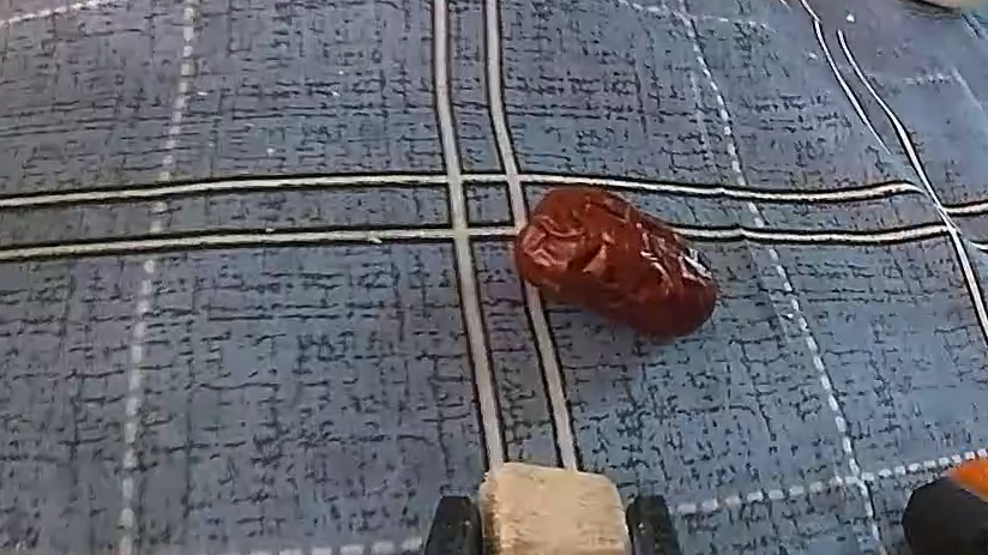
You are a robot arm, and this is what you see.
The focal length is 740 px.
The overall length of the dark red date at (588, 248) works out to 4.4 cm.
The z-distance from the camera to the dark red date at (588, 248) is 15.1 cm.
Measured across, the dark red date at (588, 248) comes to 2.4 cm.
Measured in 3D, the distance from the dark red date at (588, 248) to the beige round chunk at (554, 524) is 6.1 cm.
